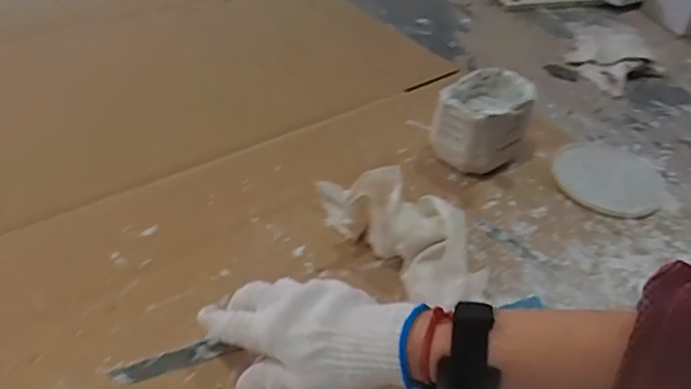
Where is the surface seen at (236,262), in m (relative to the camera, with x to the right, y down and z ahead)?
(-0.099, 0.061, 0.509)

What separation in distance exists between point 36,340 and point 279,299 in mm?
205

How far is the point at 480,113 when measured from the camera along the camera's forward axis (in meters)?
0.571

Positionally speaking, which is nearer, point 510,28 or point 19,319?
point 19,319

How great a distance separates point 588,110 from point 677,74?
0.224 metres

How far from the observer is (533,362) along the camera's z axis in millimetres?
301

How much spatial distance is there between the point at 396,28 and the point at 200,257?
0.579m

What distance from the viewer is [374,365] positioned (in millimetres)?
334

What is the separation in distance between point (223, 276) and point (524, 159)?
0.383 meters

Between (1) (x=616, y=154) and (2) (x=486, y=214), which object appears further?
(1) (x=616, y=154)

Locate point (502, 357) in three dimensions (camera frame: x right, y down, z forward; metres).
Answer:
(0.087, 0.090, 0.309)

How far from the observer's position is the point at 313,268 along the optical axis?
50.7 centimetres

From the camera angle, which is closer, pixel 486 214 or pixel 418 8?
pixel 486 214

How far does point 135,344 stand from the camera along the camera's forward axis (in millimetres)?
436

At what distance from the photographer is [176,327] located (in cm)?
45.3

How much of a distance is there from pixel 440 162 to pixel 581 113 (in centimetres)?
26.2

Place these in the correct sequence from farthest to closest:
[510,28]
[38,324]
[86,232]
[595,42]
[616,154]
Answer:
1. [510,28]
2. [595,42]
3. [616,154]
4. [86,232]
5. [38,324]

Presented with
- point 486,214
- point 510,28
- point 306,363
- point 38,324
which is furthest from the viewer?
point 510,28

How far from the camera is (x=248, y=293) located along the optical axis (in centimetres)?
40.9

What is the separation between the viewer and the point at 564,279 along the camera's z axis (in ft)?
1.731

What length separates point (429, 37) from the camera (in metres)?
0.929

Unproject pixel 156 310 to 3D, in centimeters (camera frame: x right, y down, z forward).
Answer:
(-15.6, 9.5, 46.2)

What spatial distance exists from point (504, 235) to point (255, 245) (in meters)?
0.248
